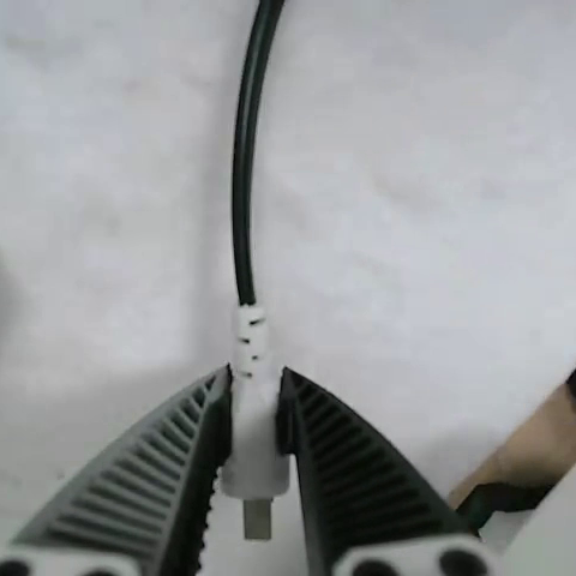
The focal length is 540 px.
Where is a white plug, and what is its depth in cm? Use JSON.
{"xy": [256, 473], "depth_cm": 12.0}
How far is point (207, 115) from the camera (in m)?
0.120
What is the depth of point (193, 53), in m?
0.115
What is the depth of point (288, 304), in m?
0.139
